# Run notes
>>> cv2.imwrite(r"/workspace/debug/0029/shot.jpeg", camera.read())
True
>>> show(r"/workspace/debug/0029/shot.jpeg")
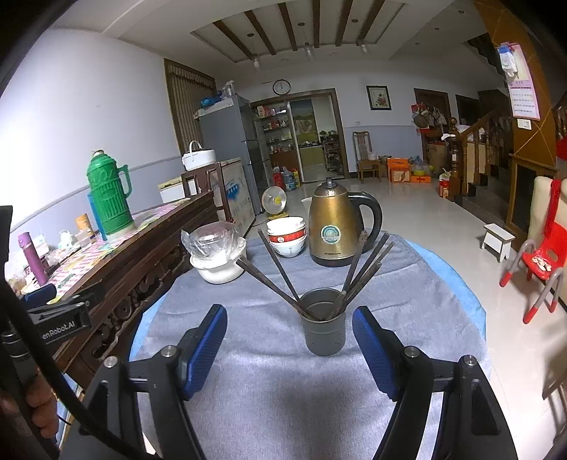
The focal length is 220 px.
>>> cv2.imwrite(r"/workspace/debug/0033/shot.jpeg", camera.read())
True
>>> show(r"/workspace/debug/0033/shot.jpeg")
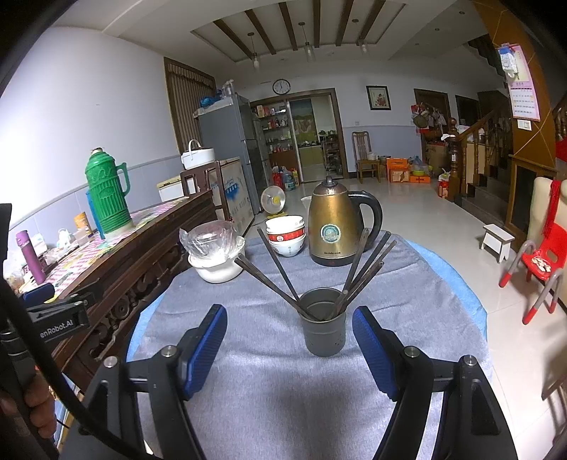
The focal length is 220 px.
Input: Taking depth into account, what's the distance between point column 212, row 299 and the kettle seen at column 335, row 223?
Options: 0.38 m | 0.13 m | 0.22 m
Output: 0.38 m
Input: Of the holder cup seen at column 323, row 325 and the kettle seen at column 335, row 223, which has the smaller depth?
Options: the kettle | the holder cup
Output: the holder cup
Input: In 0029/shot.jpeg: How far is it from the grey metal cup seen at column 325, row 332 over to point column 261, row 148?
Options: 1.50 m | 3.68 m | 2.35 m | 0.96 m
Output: 3.68 m
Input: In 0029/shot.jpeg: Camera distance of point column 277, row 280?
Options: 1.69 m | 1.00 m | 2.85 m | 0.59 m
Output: 0.59 m
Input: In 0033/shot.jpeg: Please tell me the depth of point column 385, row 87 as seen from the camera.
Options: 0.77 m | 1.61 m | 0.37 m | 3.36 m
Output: 3.36 m
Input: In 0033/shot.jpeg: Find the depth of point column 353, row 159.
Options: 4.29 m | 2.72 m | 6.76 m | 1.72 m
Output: 4.29 m
